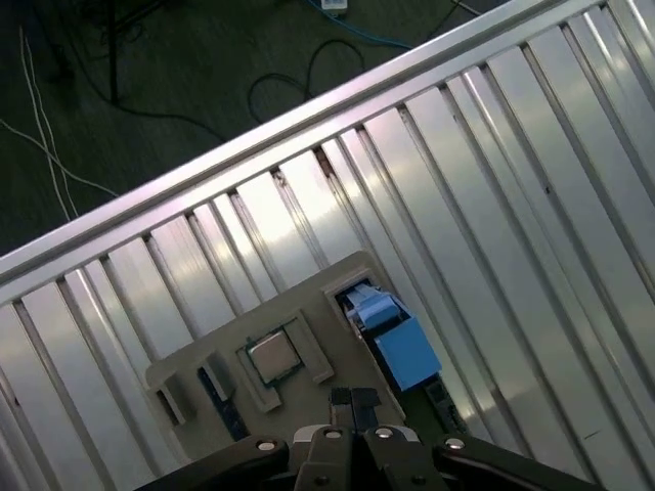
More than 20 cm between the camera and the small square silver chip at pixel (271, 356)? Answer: yep
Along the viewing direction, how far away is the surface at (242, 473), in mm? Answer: 99
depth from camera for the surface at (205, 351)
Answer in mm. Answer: 325
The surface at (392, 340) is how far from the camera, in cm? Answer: 17.8
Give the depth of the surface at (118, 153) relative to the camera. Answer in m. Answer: 1.179
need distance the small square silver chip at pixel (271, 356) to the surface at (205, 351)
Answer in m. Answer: 0.055
